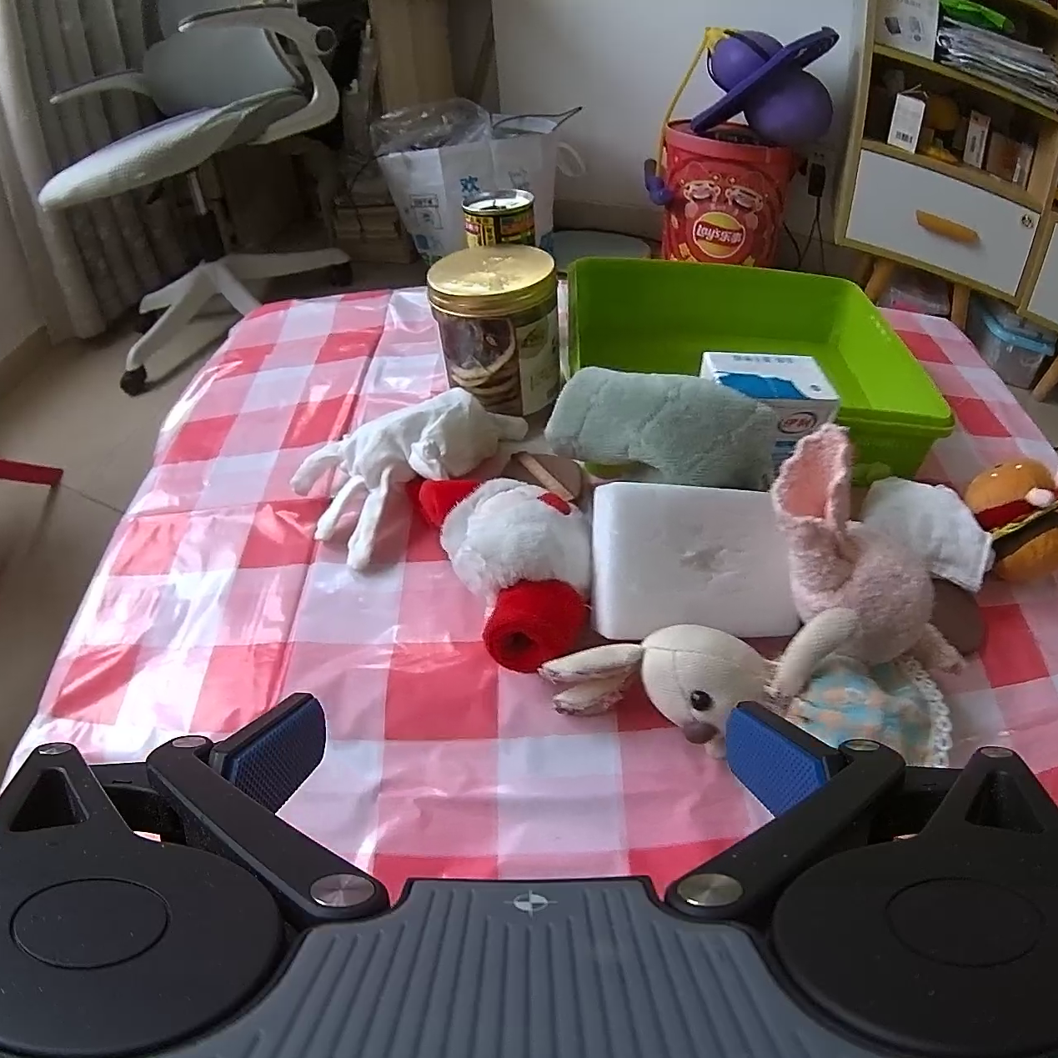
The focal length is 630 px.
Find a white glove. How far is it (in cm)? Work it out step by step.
Position in the image: (436, 438)
Opposite edges: (316, 527), (474, 399)
Size in the image = √((474 - 316)² + (527 - 399)²) = 203 px
Physical size ≈ 12.4 cm
Depth = focal length · physical size / size in the image = 630 · 12.4 / 203 = 38.5 cm
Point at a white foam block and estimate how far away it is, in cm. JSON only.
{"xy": [677, 554], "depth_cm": 26.9}
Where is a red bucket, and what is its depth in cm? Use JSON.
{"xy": [728, 189], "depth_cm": 96.1}
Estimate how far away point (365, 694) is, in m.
0.296
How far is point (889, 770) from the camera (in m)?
0.084
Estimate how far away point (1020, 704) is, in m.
0.262
